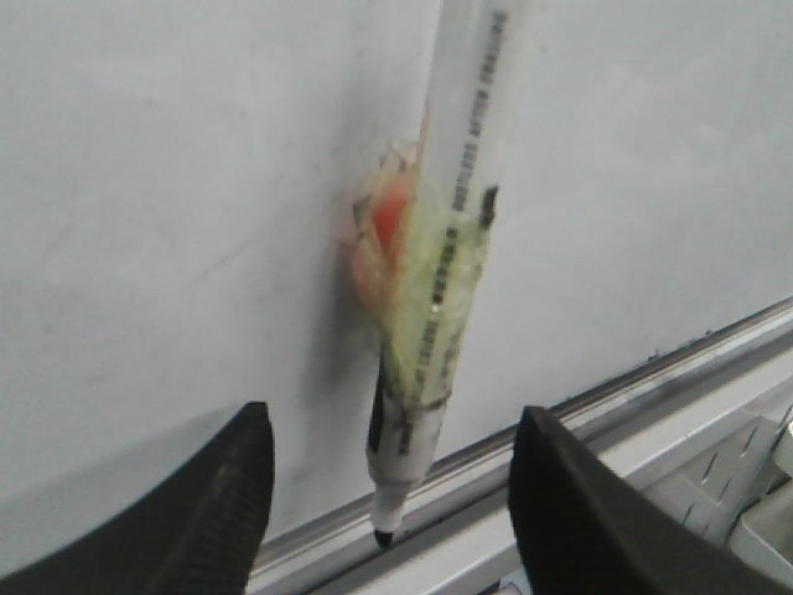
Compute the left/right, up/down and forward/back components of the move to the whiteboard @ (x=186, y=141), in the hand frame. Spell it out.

Left: three centimetres, up: six centimetres, forward: zero centimetres

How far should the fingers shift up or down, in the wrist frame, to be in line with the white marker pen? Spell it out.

Up: four centimetres

